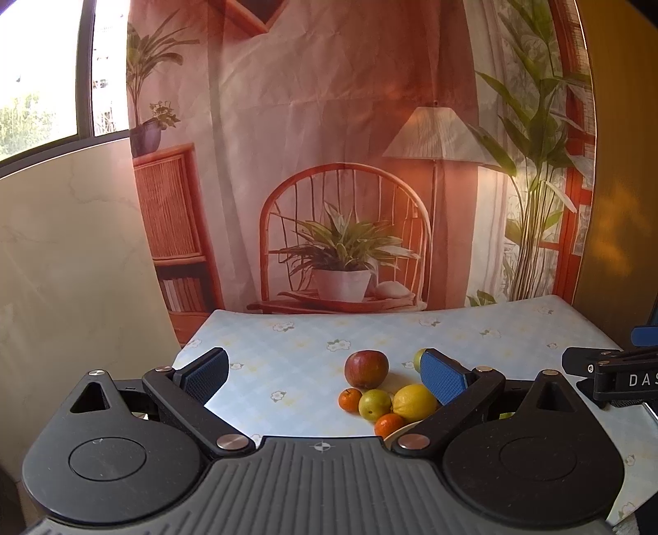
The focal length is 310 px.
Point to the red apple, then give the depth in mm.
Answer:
(366, 368), 440 mm

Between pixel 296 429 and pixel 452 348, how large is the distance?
0.321 m

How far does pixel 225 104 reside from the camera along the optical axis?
586 mm

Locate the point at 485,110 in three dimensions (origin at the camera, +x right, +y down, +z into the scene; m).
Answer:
(0.364, -0.377, 0.541)

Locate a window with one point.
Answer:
(41, 82)

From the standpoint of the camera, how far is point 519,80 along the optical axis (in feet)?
1.625

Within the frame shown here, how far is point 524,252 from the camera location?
2.223 feet

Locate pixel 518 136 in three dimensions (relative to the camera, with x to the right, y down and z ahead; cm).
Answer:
(46.3, -33.6, 56.0)

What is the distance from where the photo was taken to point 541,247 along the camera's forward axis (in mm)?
663

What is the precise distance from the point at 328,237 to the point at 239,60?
0.467 metres

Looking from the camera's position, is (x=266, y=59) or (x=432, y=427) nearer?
(x=432, y=427)

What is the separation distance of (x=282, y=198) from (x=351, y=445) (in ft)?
2.162

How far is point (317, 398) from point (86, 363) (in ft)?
2.875

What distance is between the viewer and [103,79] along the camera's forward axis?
0.704m

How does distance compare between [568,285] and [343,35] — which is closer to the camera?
[343,35]

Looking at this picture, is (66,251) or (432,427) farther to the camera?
(66,251)

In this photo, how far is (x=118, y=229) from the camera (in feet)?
2.716

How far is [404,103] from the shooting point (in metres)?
0.559

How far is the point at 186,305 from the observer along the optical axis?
0.814 metres
